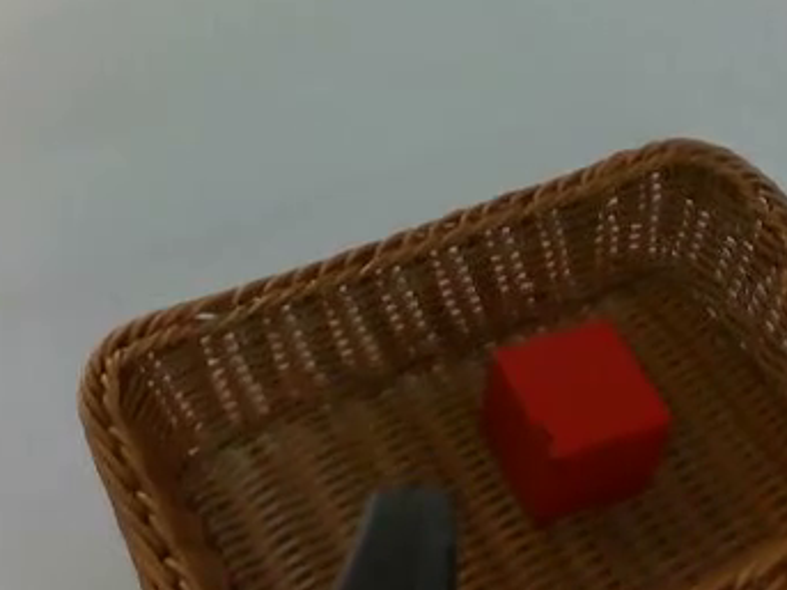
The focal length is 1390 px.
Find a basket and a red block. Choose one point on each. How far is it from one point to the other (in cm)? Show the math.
Basket: at (246, 414), depth ≈ 54.1 cm
Red block: at (579, 421), depth ≈ 49.1 cm
Difference in the image plane ≈ 12.2 cm
Depth difference = 54.1 - 49.1 = 5.0 cm
Distance = √(difference in the image plane² + depth difference²) = √(12.2² + 5.0²) = 13.2 cm
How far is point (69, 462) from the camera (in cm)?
54.4
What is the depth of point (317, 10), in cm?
73.9
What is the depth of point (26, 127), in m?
0.664
